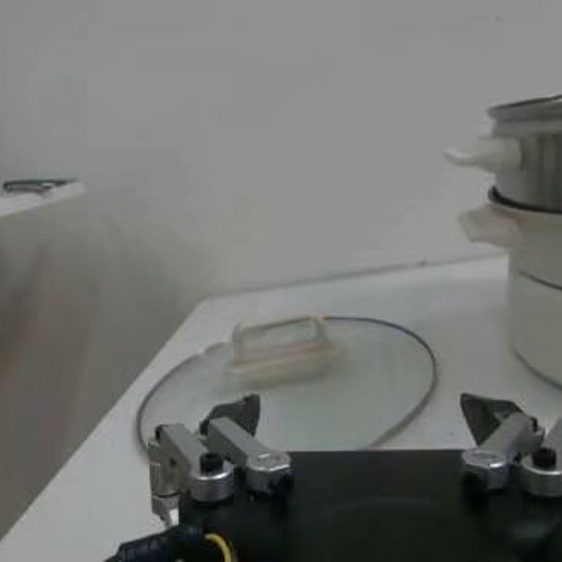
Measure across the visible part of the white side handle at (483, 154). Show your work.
Physical size ≈ 6.0 cm
Opposite edges: (445, 154), (521, 154)
Size in the image = 521 - 445 = 76 px
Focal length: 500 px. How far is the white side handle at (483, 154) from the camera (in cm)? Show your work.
Distance = focal length × physical size / size in the image = 500 × 6.0 / 76 = 39.5 cm
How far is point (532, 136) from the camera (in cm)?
34.8
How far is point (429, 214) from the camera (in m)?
0.75
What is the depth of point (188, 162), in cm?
74.2
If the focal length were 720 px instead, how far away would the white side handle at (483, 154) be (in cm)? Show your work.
Distance = focal length × physical size / size in the image = 720 × 6.0 / 76 = 56.8 cm
